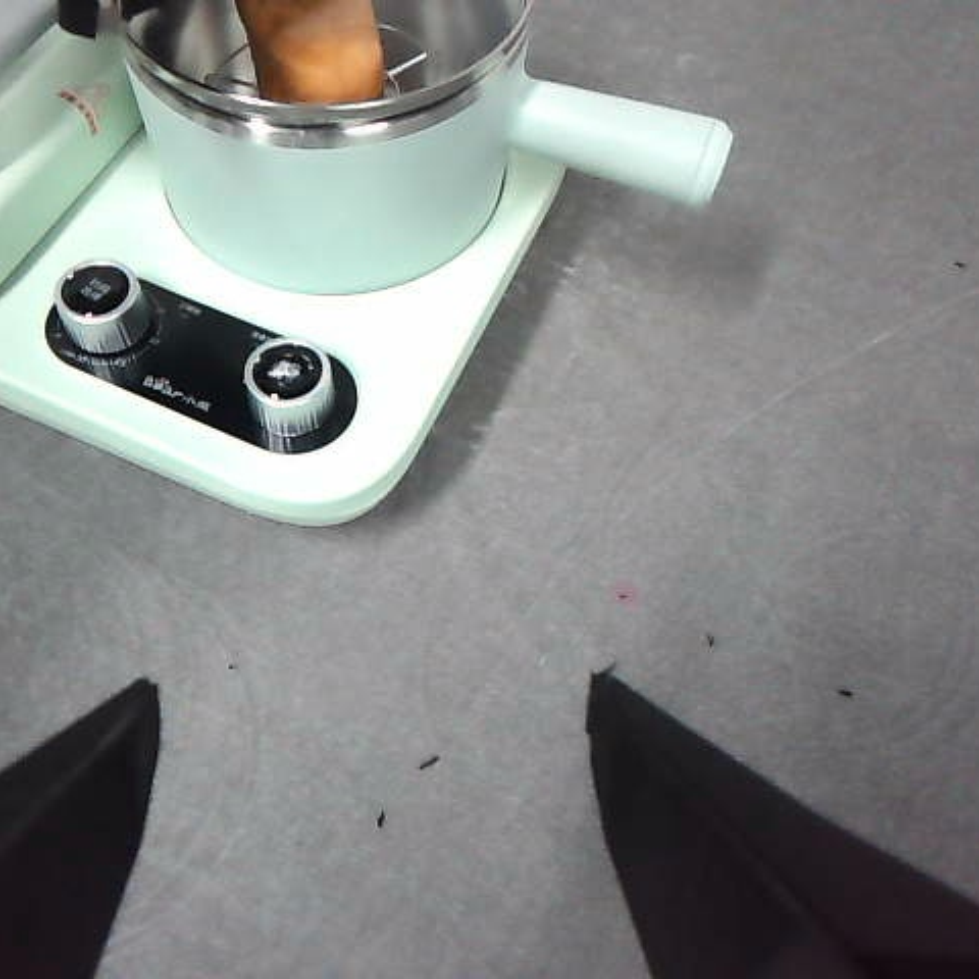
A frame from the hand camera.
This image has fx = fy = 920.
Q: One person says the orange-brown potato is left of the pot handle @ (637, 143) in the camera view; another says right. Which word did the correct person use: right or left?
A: left
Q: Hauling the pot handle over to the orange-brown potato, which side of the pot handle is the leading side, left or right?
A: left
